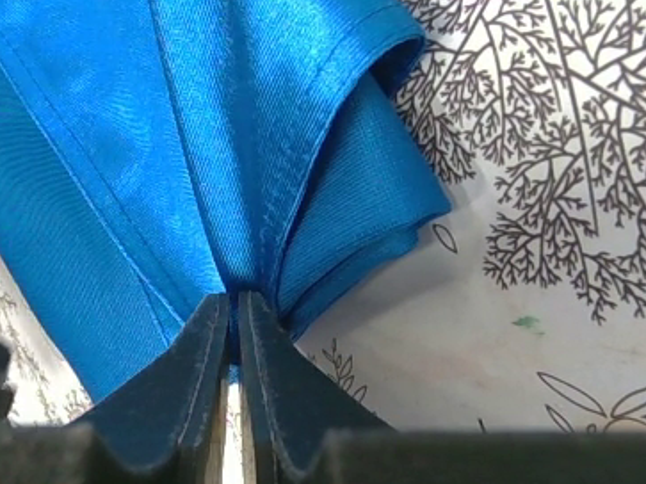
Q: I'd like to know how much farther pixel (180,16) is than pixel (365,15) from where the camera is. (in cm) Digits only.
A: 2.3
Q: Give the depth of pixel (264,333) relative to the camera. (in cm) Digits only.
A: 11.6
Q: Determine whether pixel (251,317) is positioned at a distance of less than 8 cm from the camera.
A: no
